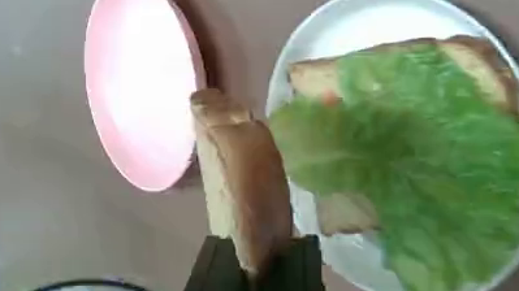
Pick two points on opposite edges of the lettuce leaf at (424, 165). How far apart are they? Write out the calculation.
Real span ≈ 12.2 cm
Edge pixels: (339, 84), (514, 251)
Span in pixels = √((514 − 339)² + (251 − 84)²) = 242 px
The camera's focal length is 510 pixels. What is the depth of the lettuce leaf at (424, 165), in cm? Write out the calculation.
Distance from the camera = focal length × real span ÷ span in pixels = 510 × 12.2 ÷ 242 = 25.7 cm
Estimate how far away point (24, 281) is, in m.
0.899
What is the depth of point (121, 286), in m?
0.597
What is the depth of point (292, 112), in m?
0.300
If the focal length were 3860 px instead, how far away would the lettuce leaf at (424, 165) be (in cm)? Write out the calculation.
Distance from the camera = focal length × real span ÷ span in pixels = 3860 × 12.2 ÷ 242 = 194.6 cm
